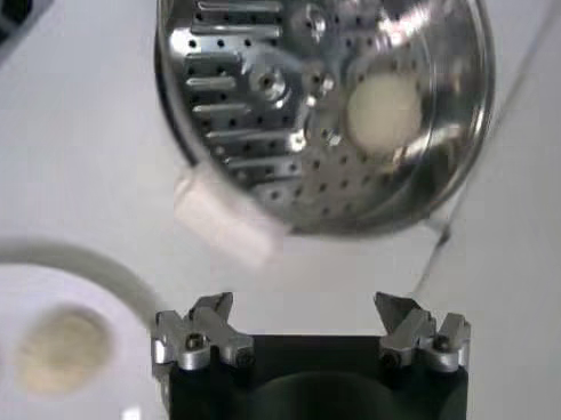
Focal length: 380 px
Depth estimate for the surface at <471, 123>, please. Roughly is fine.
Its depth is about 33 cm.
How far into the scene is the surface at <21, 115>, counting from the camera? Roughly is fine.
41 cm from the camera.
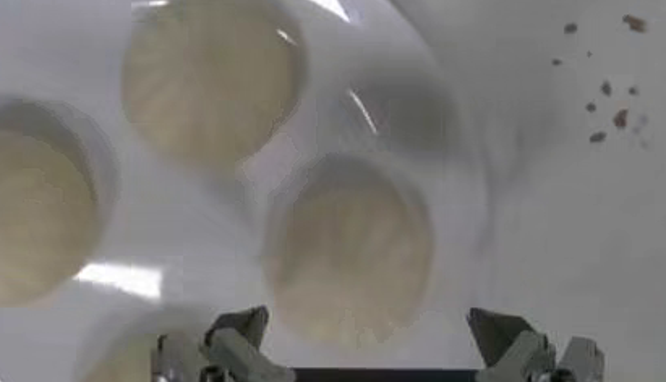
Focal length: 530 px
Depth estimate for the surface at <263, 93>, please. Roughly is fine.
Its depth is about 27 cm.
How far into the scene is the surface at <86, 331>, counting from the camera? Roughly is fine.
27 cm from the camera.
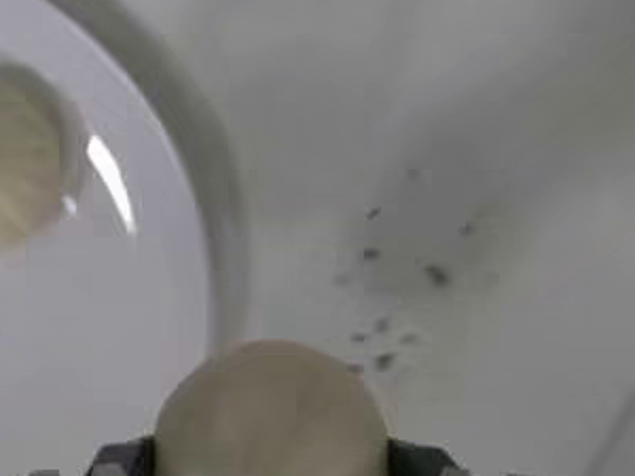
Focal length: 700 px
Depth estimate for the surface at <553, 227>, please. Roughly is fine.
Its depth is about 45 cm.
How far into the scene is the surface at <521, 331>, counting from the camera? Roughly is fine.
45 cm from the camera.
